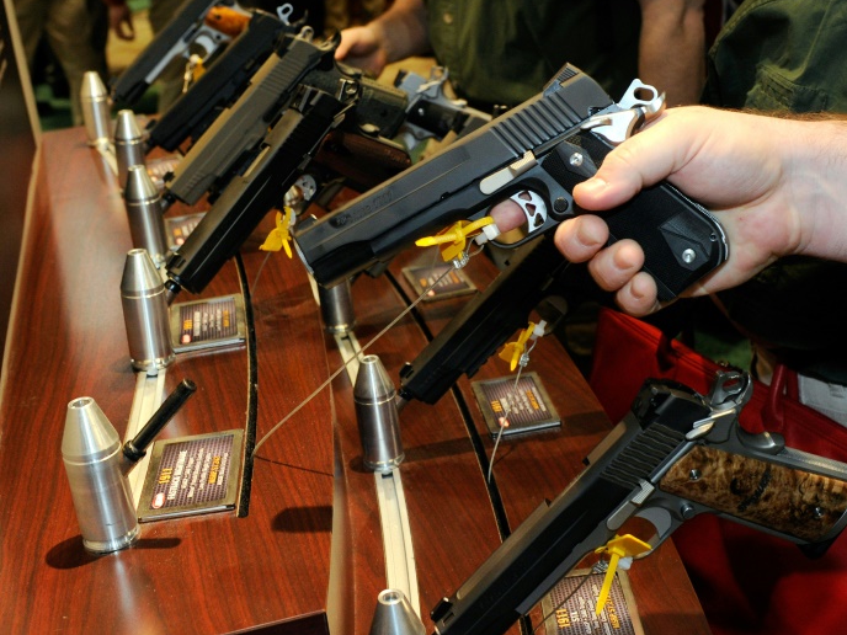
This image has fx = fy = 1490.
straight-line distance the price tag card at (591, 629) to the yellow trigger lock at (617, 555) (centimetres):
5.0
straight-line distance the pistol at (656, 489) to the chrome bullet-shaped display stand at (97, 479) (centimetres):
27.0
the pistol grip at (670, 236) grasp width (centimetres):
5.5
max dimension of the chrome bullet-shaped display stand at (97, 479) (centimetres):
7.6
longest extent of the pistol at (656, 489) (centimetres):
20.6
